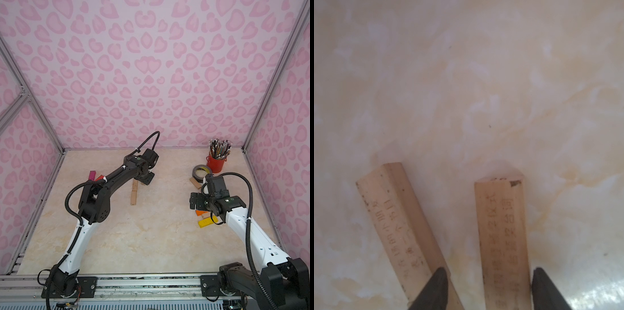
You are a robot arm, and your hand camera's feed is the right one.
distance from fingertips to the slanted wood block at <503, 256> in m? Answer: Roughly 0.015 m
